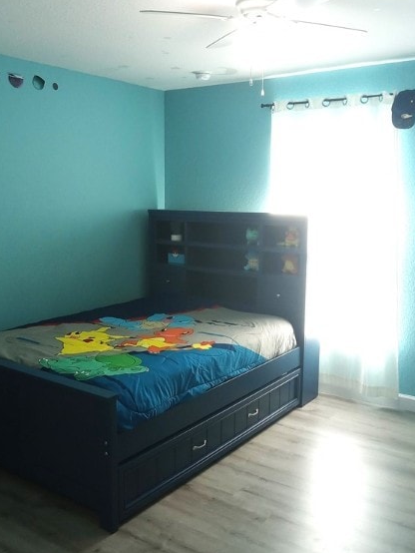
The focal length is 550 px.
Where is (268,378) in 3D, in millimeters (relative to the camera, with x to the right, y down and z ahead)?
(386, 645, 3475)

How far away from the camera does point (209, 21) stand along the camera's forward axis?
2739 mm

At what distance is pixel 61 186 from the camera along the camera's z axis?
3864mm

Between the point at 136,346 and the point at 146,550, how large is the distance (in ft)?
3.66

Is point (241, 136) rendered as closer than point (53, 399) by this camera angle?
No

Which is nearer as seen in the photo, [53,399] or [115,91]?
[53,399]

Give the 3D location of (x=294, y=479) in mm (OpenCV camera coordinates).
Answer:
(459, 1070, 2907)

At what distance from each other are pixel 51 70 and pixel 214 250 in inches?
71.8

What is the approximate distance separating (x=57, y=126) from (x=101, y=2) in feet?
4.84

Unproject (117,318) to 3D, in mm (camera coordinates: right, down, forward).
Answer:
(-624, 293, 3763)

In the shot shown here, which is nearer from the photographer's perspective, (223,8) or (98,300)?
(223,8)

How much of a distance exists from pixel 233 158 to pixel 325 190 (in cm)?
85

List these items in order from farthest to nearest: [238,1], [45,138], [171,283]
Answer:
[171,283] > [45,138] > [238,1]

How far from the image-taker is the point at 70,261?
3986 millimetres

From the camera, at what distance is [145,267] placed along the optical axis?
473 centimetres

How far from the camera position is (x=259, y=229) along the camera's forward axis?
161 inches

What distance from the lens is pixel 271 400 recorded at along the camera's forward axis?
3551 millimetres

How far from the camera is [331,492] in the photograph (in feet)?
9.18

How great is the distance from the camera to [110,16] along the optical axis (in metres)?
2.64

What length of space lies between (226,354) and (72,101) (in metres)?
2.14

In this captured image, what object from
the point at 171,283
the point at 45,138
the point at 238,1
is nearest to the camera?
the point at 238,1

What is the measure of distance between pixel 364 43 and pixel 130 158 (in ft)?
6.61

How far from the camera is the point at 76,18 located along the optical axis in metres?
2.66
